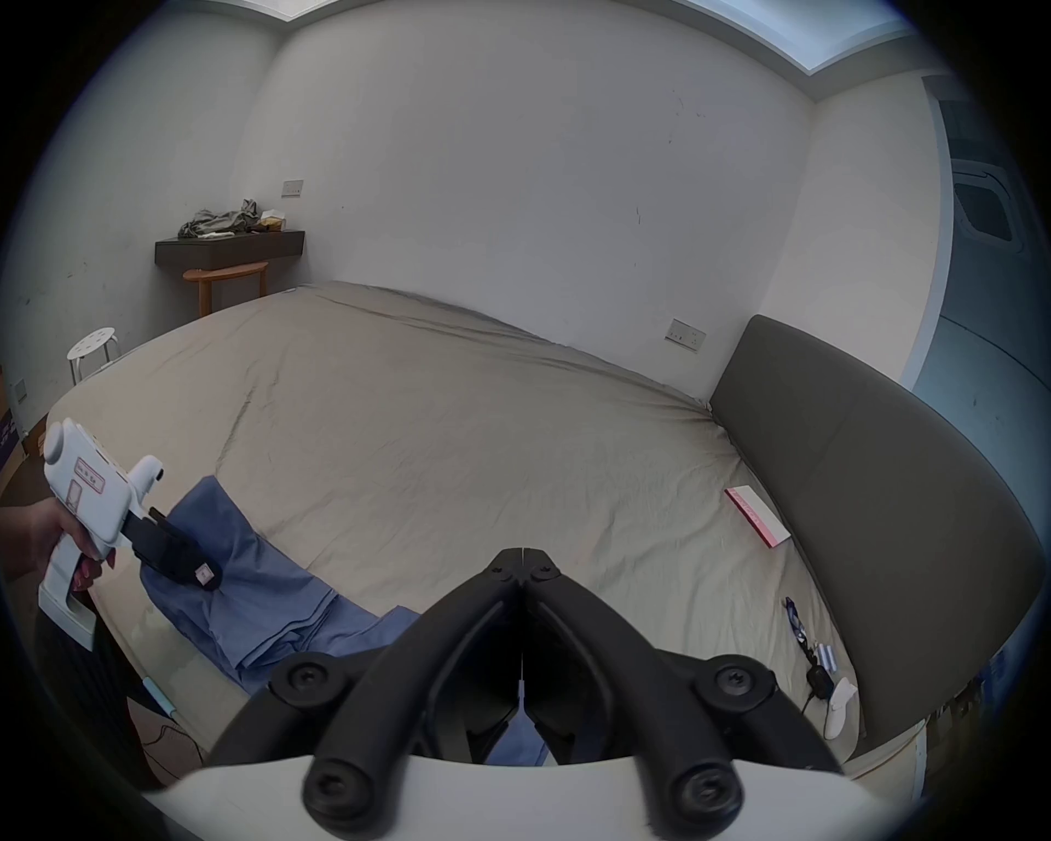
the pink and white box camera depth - 61 centimetres.
